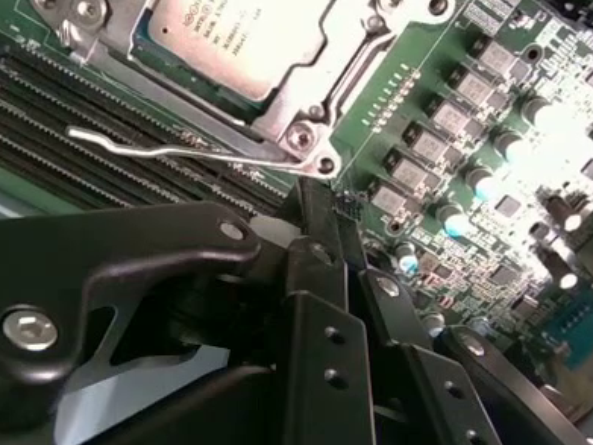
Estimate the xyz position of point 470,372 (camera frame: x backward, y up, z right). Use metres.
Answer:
(-0.111, -0.028, 0.032)

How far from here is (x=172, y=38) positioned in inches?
6.52

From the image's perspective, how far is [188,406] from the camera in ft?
0.249

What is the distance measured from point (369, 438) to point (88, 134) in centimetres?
14.2

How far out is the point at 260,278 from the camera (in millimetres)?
112

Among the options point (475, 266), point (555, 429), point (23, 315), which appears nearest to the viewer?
point (23, 315)

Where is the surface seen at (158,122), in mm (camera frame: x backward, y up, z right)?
(-182, 30, -42)

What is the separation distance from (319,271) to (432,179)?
0.294 ft

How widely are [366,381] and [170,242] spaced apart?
39 millimetres

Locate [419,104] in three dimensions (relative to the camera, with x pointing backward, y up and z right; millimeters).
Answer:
(-184, 35, 37)

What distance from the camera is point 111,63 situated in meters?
0.173

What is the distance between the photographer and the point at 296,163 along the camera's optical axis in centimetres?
18.9

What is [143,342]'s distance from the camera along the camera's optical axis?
10.4cm

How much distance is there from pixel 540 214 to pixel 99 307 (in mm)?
159

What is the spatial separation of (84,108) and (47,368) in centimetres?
12.9

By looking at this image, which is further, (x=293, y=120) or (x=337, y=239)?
(x=293, y=120)

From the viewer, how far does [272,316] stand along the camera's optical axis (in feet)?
0.348

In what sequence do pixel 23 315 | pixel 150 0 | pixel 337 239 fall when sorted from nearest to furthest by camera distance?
1. pixel 23 315
2. pixel 337 239
3. pixel 150 0

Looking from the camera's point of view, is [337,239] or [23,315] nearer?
[23,315]

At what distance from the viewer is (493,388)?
108mm

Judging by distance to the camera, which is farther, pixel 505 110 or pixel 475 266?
pixel 475 266

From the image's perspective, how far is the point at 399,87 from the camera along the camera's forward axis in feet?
0.594
